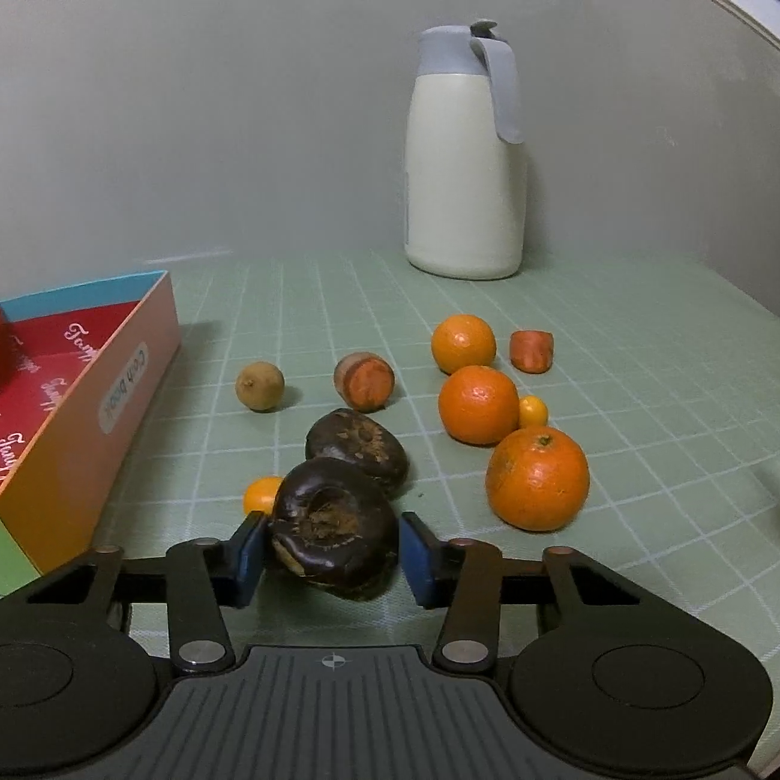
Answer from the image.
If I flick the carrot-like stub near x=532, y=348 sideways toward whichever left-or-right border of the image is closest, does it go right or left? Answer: Right.
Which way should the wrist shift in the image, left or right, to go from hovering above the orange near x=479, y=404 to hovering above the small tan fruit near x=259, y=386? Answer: Left.
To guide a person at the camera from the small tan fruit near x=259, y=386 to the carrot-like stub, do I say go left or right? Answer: Right.
